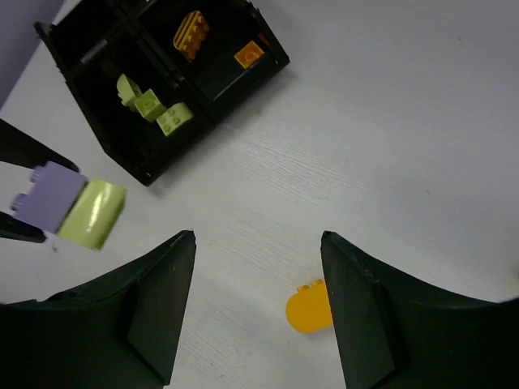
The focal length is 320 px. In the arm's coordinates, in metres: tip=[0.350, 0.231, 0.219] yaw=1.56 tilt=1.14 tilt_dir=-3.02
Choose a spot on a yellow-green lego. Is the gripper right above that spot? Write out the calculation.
Yellow-green lego: at (148, 105)
Where the gripper would land: (317, 262)
Offset right in the image ≈ -0.218 m
Offset up in the image ≈ 0.217 m
Image right, in the arm's axes = (cos(yaw), sin(yaw)) = (cos(1.56), sin(1.56)) = (0.011, 1.000)
Image up, in the arm's axes = (-sin(yaw), cos(yaw)) = (-1.000, 0.011)
Move = offset right × image right + offset up × image up = -0.218 × (0.011, 1.000) + 0.217 × (-1.000, 0.011) = (-0.219, -0.216) m
New position = tip + move = (0.350, 0.231) + (-0.219, -0.216) = (0.131, 0.015) m
Length of the move = √((-0.219)² + (-0.216)²) = 0.308 m
Lined up (within 0.02 m)? 0.308 ≥ 0.02, so no
